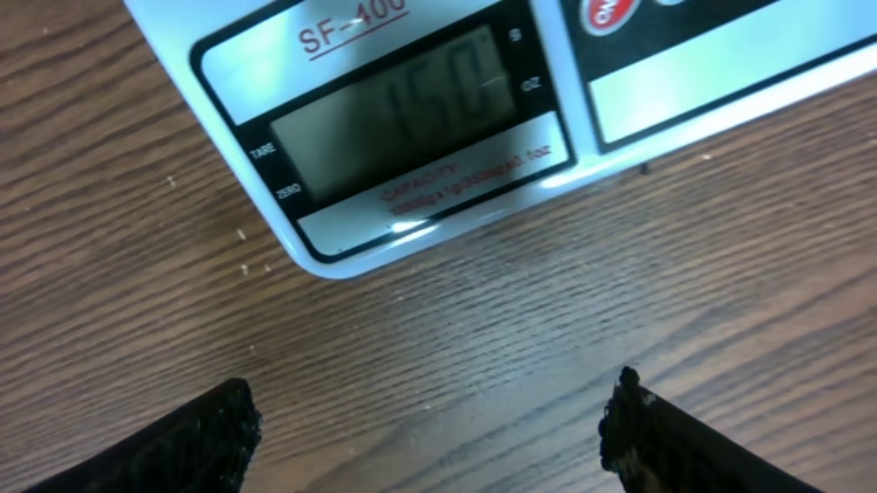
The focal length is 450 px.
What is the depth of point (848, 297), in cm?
13.3
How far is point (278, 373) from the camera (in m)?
0.143
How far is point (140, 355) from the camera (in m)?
0.141
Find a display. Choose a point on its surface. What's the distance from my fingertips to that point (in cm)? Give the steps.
Where the fingertips would meet: at (435, 404), depth: about 9.5 cm
Display: at (391, 122), depth: about 9.8 cm
Forward = object depth - fingertip depth = 9.8 - 9.5 = 0.3 cm
Right of the fingertips: about -1.0 cm
Down from the fingertips: about -6.1 cm
Total distance = sqrt(forward^2 + right^2 + down^2) = sqrt(0.3^2 + (-1.0)^2 + (-6.1)^2) = 6.2 cm
